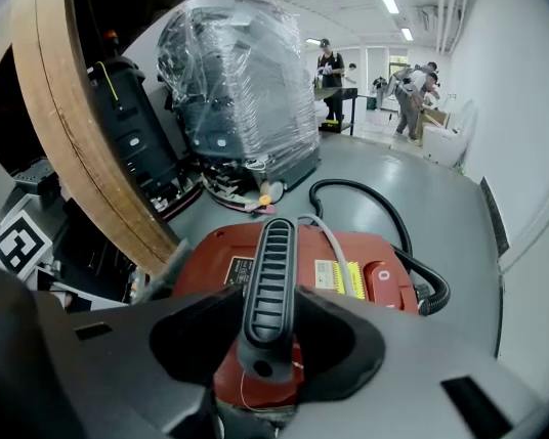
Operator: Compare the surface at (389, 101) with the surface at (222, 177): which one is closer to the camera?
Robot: surface at (222, 177)
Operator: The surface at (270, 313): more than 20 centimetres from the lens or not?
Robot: No
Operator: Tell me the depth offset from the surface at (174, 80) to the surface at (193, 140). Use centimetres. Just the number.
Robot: 28.8
